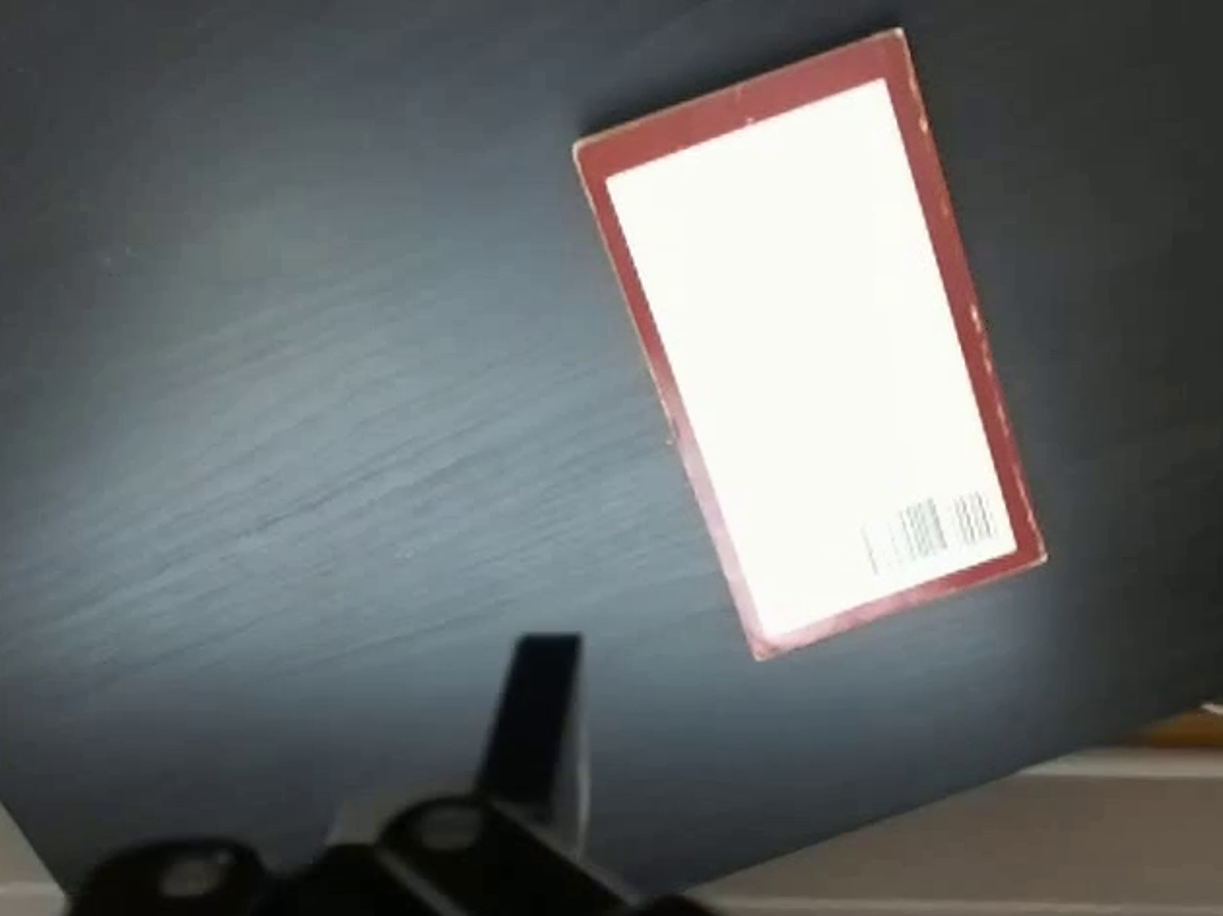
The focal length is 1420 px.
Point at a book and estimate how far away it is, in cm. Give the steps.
Pixel: (818, 354)
Edges: (734, 85), (917, 605)
Size in the image = √((917 − 734)² + (605 − 85)²) = 551 px
True size ≈ 19.0 cm
Distance from the camera = focal length × true size / size in the image = 1420 × 19.0 / 551 = 49.0 cm
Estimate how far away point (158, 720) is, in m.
0.535
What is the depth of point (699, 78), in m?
0.446
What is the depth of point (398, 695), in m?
0.529
